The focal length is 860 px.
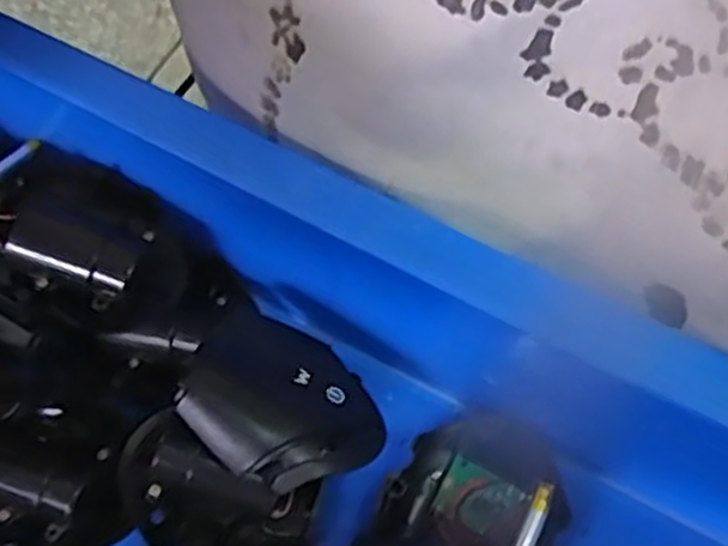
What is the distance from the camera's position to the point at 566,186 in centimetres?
21.8

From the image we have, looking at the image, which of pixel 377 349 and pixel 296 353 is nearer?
pixel 296 353

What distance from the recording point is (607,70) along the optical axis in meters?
0.20

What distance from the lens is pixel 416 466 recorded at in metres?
0.26

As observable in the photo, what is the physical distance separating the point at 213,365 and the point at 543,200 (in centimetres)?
10.2

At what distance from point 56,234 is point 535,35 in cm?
14.9

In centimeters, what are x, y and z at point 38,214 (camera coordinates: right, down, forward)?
(-9.6, -1.7, 25.8)

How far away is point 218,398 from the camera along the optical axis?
23.8 cm

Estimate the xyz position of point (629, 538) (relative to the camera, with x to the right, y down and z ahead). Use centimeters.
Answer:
(8.1, 8.1, 25.8)

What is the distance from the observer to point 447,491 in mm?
261

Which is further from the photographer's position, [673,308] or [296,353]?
[296,353]

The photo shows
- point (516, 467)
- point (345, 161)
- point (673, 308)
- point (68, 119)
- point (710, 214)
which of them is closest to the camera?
point (710, 214)

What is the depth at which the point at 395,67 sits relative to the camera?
0.700ft

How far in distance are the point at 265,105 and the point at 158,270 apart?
66 millimetres

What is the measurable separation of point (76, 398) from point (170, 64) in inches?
43.49

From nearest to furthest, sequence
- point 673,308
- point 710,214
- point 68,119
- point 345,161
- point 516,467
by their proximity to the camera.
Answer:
1. point 710,214
2. point 673,308
3. point 345,161
4. point 516,467
5. point 68,119

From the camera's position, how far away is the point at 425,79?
0.21m

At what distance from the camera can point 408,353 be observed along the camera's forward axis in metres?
0.28

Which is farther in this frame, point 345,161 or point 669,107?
point 345,161

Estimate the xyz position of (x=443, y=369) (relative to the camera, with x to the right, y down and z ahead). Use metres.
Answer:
(0.026, 0.031, 0.277)

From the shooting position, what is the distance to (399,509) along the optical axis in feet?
0.83

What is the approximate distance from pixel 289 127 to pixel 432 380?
96 millimetres
